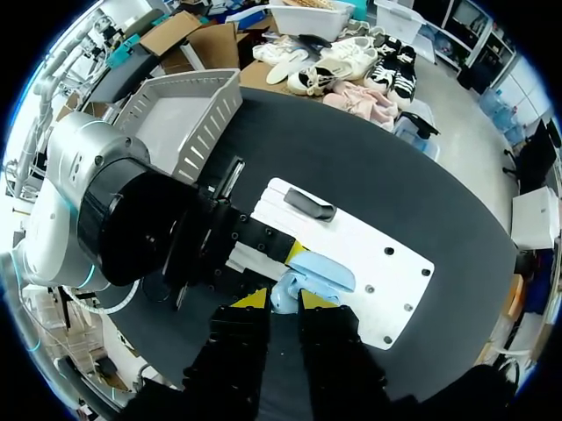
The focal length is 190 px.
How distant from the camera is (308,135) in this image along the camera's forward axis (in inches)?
11.11

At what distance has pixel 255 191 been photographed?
279mm

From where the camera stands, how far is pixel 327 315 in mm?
82

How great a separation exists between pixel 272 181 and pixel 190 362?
1.263ft

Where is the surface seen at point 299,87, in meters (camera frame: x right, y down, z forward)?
(0.050, -0.471, 0.530)

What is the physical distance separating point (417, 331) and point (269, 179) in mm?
364

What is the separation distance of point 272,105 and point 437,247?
38.9 centimetres

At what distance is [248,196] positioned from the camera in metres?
0.280

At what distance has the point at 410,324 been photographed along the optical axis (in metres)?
0.219

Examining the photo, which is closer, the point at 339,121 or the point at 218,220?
the point at 218,220

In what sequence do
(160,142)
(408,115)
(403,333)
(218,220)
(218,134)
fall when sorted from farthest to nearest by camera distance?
(408,115) → (160,142) → (218,134) → (403,333) → (218,220)

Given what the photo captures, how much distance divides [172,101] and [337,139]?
429 mm

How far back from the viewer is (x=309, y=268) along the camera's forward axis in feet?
0.369

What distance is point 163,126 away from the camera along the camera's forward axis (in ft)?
1.100

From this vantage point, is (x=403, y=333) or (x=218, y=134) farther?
(x=218, y=134)

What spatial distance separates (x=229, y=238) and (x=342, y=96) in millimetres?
588

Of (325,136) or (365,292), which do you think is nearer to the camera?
(365,292)

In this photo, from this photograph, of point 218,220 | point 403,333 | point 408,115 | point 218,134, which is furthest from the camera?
point 408,115

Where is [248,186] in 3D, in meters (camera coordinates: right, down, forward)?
(-0.056, -0.053, 0.282)

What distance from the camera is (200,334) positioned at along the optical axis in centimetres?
25.9

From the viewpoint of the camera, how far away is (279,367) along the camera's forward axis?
0.239m

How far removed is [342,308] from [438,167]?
0.333m

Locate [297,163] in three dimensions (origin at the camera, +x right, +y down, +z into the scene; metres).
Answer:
(0.019, -0.088, 0.277)
